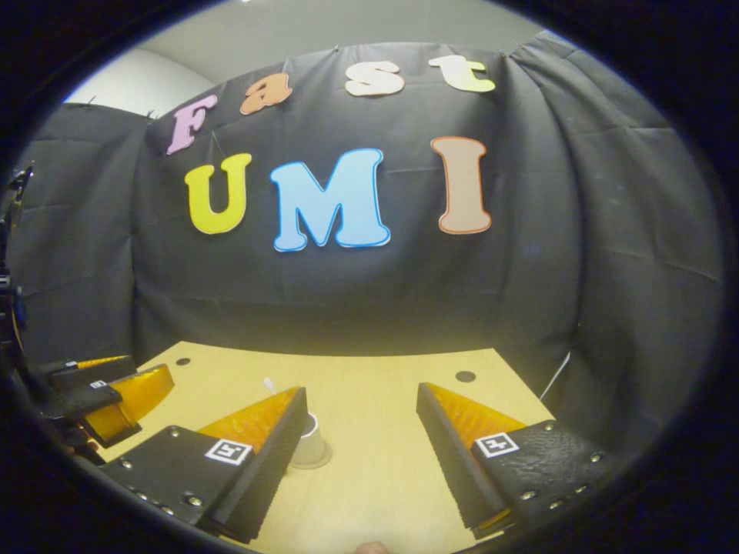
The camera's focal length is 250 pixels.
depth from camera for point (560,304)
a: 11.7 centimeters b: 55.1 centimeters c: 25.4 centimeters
b
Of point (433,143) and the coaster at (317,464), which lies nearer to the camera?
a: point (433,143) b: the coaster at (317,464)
b
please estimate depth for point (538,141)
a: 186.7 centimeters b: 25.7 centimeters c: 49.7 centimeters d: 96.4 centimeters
c
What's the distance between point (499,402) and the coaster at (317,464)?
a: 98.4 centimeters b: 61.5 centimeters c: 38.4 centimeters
c
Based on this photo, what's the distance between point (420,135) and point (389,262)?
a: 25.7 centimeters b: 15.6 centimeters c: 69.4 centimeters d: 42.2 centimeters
d
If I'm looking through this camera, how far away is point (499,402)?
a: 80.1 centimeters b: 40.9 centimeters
b
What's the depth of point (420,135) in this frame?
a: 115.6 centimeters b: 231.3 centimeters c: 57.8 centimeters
c
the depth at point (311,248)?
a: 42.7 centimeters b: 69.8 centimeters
b
